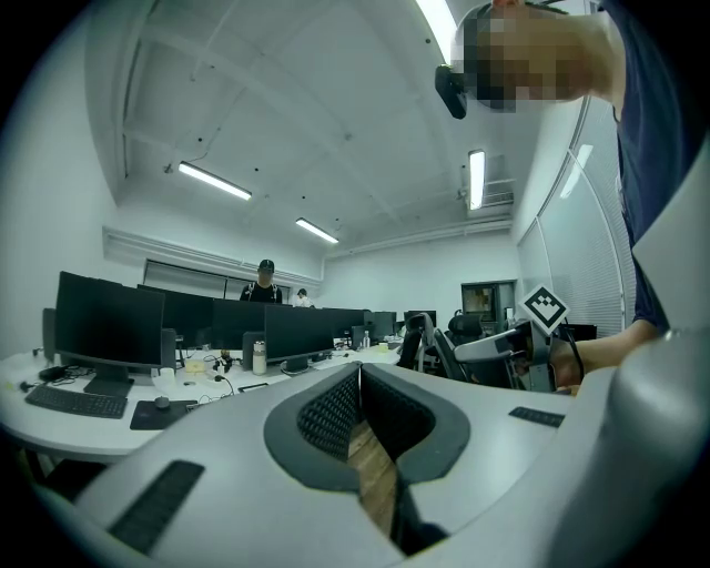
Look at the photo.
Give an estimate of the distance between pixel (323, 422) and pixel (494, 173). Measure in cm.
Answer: It comes to 390.6 centimeters.
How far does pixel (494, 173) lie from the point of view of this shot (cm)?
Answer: It's about 220.4 centimeters away.
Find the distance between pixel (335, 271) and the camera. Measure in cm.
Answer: Looks like 504.6 centimeters.
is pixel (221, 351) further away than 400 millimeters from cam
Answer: Yes
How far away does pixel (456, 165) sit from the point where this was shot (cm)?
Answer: 230.9 centimeters or so.
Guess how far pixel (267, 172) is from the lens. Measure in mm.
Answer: Roughly 2497 millimeters from the viewpoint.
